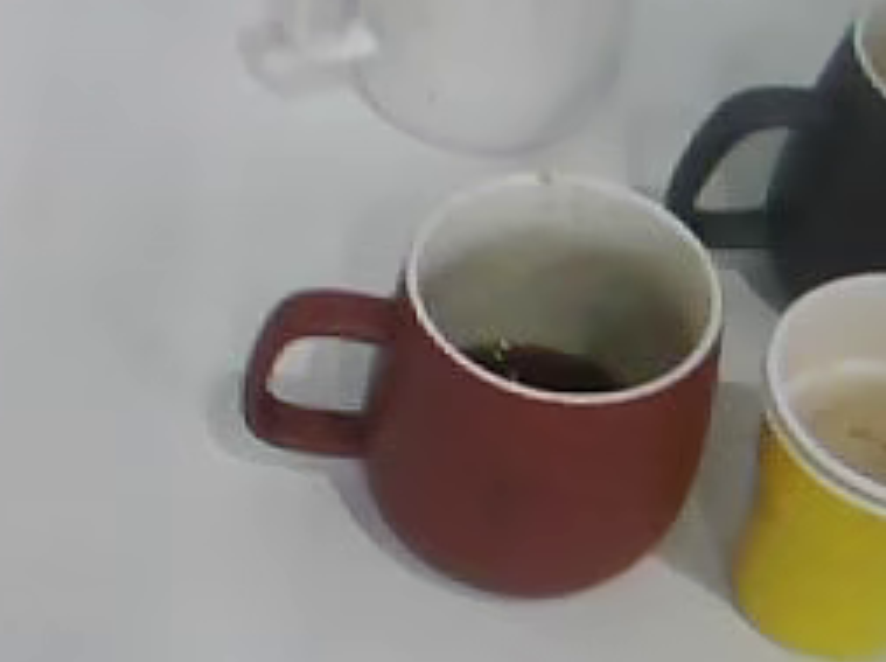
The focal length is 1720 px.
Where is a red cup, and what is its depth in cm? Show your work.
Position in the image: (527, 488)
Edge pixels: (393, 527), (636, 193)
Size in pixels = √((636 − 393)² + (527 − 193)²) = 413 px
True size ≈ 10.6 cm
Distance = focal length × true size / size in pixels = 1720 × 10.6 / 413 = 44.1 cm
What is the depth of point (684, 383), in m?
0.406
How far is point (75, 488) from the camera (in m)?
0.482
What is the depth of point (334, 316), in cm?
43.7
